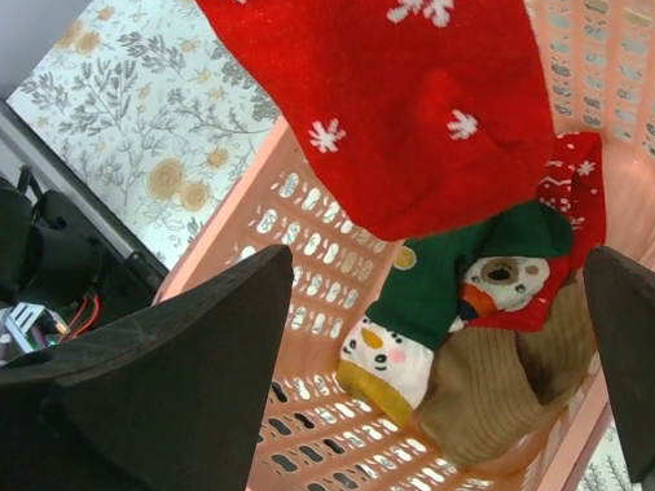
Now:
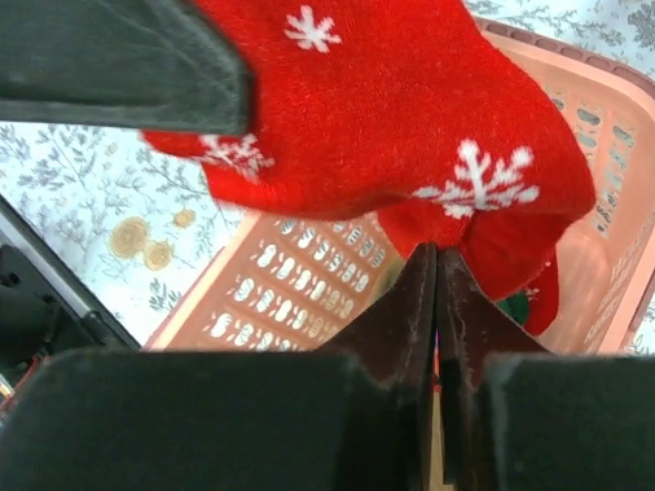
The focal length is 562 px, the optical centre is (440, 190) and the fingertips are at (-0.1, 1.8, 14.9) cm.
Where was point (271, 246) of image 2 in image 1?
[292, 176]
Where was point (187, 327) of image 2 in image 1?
[208, 258]
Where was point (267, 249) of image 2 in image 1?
[288, 178]
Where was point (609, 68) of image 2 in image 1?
out of view
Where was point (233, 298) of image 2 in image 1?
[256, 230]
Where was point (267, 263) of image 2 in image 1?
[290, 193]
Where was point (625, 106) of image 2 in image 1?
out of view
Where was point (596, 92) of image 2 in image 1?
out of view
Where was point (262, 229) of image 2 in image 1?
[282, 153]
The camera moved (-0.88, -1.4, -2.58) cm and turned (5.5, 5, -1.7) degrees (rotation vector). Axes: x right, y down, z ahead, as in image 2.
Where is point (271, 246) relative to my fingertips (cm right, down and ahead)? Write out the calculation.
In image 1: (292, 176)
Lens distortion: small
With the camera's turn undone = (292, 176) rotated by (-5.5, -5, 1.7) degrees = (238, 225)
Shift in x = 238 - 271 = -33 px
Pixels from centre = 238 - 440 = -202 px
Depth = (focal length * move right - pixels from centre * move ahead) / shift = (562 * (-0.88) - (-202) * (-2.58)) / (-33) = (-494.56 - 521.16) / (-33) = -1015.72 / (-33) = 30.8 cm
Right of the camera = (x - centre x) * depth / focal length = (271 - 440) * 30.8 / 562 = -9.3 cm
Down from the camera = (y - centre y) * depth / focal length = (246 - 190) * 30.8 / 562 = 3.1 cm
From the fingertips = (right, down, depth) - fingertips = (-9.3, 3.1, 30.8) - (-0.1, 1.8, 14.9) = (-9.2, 1.3, 15.9) cm
Between the fingers? no
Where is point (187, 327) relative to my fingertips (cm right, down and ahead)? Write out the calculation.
In image 1: (208, 258)
Lens distortion: small
With the camera's turn undone = (208, 258) rotated by (-5.5, -5, 1.7) degrees = (141, 310)
Shift in x = 141 - 187 = -46 px
Pixels from centre = 141 - 440 = -299 px
Depth = (focal length * move right - pixels from centre * move ahead) / shift = (562 * (-0.88) - (-299) * (-2.58)) / (-46) = (-494.56 - 771.42) / (-46) = -1265.98 / (-46) = 27.5 cm
Right of the camera ~ -12.6 cm
Down from the camera ~ 6.8 cm
From the fingertips = (right, down, depth) - fingertips = (-12.6, 6.8, 27.5) - (-0.1, 1.8, 14.9) = (-12.5, 5.0, 12.6) cm
Between the fingers? no
